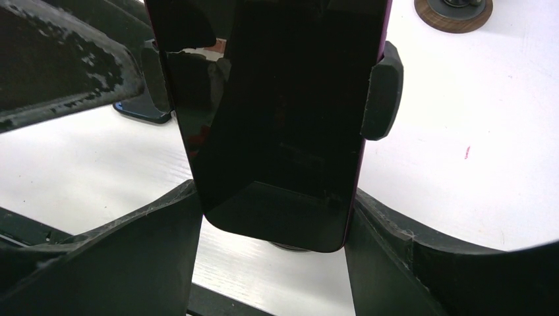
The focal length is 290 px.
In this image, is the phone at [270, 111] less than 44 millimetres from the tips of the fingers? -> no
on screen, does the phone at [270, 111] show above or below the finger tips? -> above
